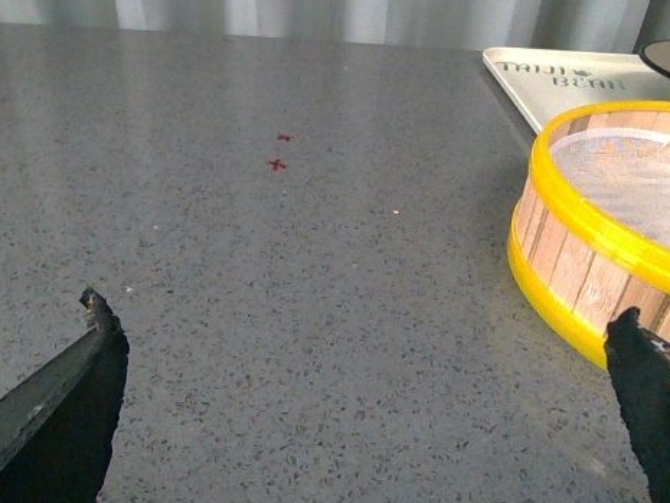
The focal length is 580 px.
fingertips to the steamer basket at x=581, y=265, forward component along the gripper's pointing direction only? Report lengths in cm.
~13.6 centimetres
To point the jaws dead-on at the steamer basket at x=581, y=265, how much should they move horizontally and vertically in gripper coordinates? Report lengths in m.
right by 0.114 metres, down by 0.079 metres
